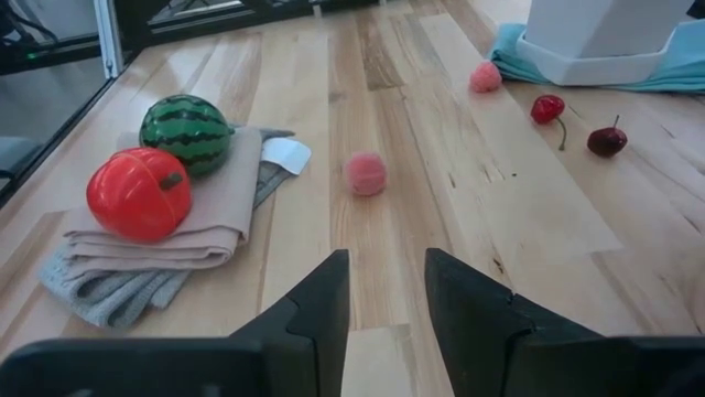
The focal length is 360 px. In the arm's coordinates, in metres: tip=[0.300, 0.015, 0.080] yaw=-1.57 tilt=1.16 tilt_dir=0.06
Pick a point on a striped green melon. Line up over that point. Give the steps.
Striped green melon: at (184, 128)
Spot straight below the gripper: (400, 379)
Gap right in the picture ≈ -0.133 m
Gap up in the picture ≈ 0.144 m
Picture right, in the arm's axes = (cos(yaw), sin(yaw)) = (cos(-1.57), sin(-1.57)) = (0.001, -1.000)
Picture up, in the arm's axes = (-sin(yaw), cos(yaw)) = (1.000, 0.001)
Move = gap right × picture right + gap up × picture up = -0.133 × (0.001, -1.000) + 0.144 × (1.000, 0.001) = (0.144, 0.133) m
New position = tip + move = (0.300, 0.015) + (0.144, 0.133) = (0.444, 0.148) m
Distance to move = √(0.144² + 0.133²) = 0.196 m
Lined up before moving (within 0.02 m)? 0.196 ≥ 0.02, so no
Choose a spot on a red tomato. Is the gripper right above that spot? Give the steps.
Red tomato: at (138, 192)
Spot straight below the gripper: (400, 379)
Gap right in the picture ≈ -0.144 m
Gap up in the picture ≈ 0.088 m
Picture right, in the arm's axes = (cos(yaw), sin(yaw)) = (cos(-1.57), sin(-1.57)) = (0.001, -1.000)
Picture up, in the arm's axes = (-sin(yaw), cos(yaw)) = (1.000, 0.001)
Move = gap right × picture right + gap up × picture up = -0.144 × (0.001, -1.000) + 0.088 × (1.000, 0.001) = (0.088, 0.144) m
New position = tip + move = (0.300, 0.015) + (0.088, 0.144) = (0.388, 0.159) m
Distance to move = √(0.088² + 0.144²) = 0.169 m
Lined up (within 0.02 m)? 0.169 ≥ 0.02, so no
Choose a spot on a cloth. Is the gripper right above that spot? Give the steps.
Cloth: at (679, 75)
Spot straight below the gripper: (400, 379)
Gap right in the picture ≈ 0.252 m
Gap up in the picture ≈ 0.223 m
Picture right, in the arm's axes = (cos(yaw), sin(yaw)) = (cos(-1.57), sin(-1.57)) = (0.001, -1.000)
Picture up, in the arm's axes = (-sin(yaw), cos(yaw)) = (1.000, 0.001)
Move = gap right × picture right + gap up × picture up = 0.252 × (0.001, -1.000) + 0.223 × (1.000, 0.001) = (0.223, -0.252) m
New position = tip + move = (0.300, 0.015) + (0.223, -0.252) = (0.523, -0.237) m
Distance to move = √(0.223² + (-0.252)²) = 0.337 m
Lined up (within 0.02 m)? 0.337 ≥ 0.02, so no
